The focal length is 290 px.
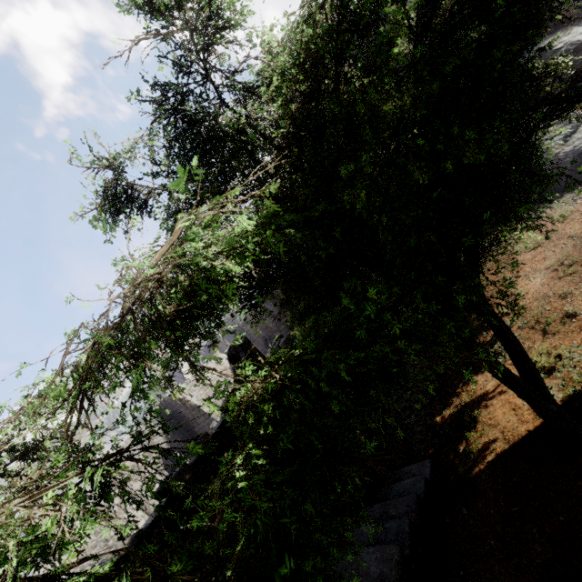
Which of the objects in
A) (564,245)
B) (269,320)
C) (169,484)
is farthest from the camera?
(269,320)

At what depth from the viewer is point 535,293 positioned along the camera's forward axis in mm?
10742

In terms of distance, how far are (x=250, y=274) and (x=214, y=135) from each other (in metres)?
2.49

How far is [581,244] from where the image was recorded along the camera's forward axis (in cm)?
1070

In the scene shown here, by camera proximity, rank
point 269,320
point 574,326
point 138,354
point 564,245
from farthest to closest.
point 269,320
point 564,245
point 574,326
point 138,354

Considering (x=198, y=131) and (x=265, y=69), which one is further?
(x=265, y=69)

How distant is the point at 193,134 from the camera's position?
4.34 m

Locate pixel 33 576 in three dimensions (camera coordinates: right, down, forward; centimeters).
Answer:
(-148, 164, 167)

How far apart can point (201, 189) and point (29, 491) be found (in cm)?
471

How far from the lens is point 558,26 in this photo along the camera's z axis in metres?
15.2

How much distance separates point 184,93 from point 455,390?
11.7 m

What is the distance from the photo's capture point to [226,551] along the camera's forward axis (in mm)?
2559

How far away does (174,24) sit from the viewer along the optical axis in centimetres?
417

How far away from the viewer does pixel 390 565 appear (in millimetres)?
6594

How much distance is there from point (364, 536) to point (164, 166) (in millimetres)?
10325

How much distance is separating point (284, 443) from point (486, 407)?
9.15 meters

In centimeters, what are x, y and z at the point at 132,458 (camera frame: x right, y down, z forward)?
(-118, 124, 216)

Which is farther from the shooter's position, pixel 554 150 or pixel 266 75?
pixel 554 150

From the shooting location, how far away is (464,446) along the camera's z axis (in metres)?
8.71

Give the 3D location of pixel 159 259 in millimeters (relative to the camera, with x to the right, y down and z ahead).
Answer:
(-981, -234, 2172)

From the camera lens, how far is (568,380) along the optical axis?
25.2ft

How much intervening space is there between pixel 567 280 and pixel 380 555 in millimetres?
10408

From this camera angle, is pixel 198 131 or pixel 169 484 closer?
pixel 169 484
